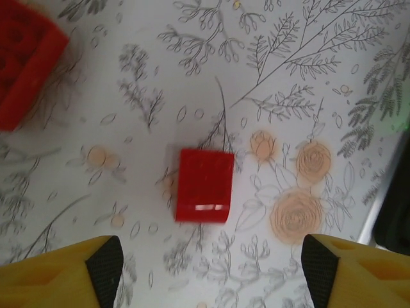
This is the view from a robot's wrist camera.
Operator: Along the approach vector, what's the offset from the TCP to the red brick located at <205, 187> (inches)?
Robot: 2.1 in
